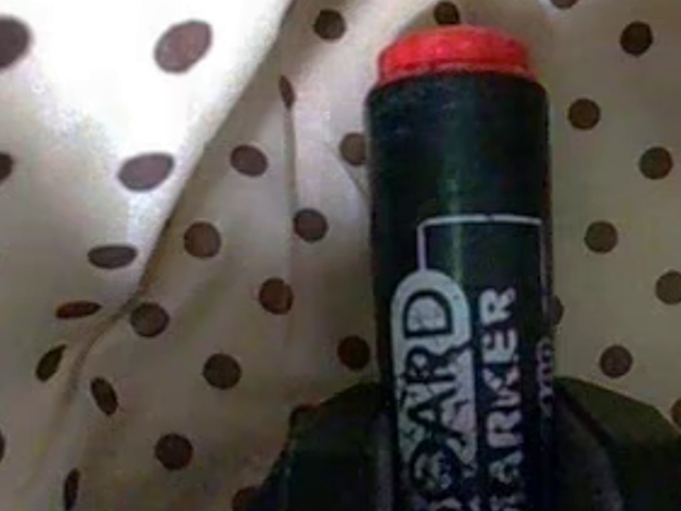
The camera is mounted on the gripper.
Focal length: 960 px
From this vantage point, how far off is the dark marker @ (466, 458) (metres)? A rough figure will do. Number only. 0.09
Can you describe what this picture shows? A dark marker with a red end and pale lettering sits between dark gripper fingers, in front of pale fabric with brown polka dots.
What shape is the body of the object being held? Cylindrical
how far is pixel (231, 100) from the dark marker @ (466, 458) in real life
Answer in metres. A rough figure will do. Number only. 0.04
Say whether pixel (158, 202) sits closer to the lens than pixel (626, 480) does. (Y/N) N.
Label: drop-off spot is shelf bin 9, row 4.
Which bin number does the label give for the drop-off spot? Bin 9
